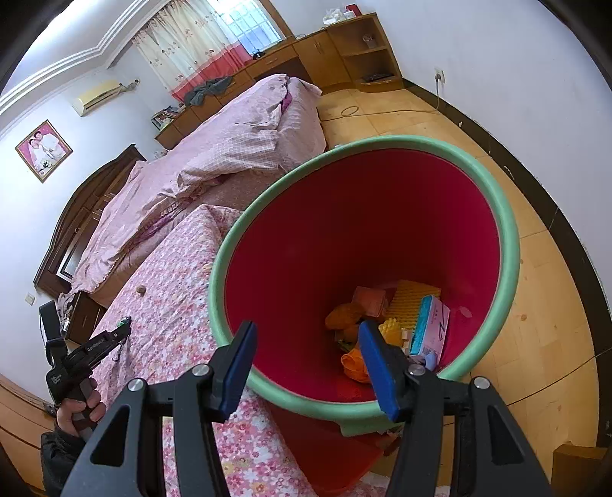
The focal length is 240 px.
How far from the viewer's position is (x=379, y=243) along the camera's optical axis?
0.304m

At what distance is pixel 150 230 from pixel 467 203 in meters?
1.033

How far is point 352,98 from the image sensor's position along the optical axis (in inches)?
71.22

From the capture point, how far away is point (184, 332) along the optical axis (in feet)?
0.674

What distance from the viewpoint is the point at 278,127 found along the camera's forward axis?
0.699 metres

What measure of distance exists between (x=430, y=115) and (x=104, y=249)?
7.684 ft

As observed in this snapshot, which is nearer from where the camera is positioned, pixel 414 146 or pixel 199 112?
pixel 414 146

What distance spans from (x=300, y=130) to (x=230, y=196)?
39.9 centimetres

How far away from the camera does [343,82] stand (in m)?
2.007

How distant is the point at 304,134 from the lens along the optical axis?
832 mm

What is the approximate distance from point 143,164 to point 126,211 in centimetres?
116.8

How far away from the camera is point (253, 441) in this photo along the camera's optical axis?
121 mm

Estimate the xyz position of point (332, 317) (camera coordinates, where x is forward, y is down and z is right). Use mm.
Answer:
(338, 75, 38)

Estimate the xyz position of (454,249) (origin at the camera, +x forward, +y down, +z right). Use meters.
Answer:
(0.219, -0.018, 0.161)

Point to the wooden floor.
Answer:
(536, 268)

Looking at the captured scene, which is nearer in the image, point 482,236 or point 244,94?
point 482,236

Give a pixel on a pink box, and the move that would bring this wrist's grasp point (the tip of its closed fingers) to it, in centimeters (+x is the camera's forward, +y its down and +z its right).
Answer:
(432, 325), offset (14.1, 4.2, 16.5)

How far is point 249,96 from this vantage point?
3.852 ft

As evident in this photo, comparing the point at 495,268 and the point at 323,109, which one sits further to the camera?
the point at 323,109
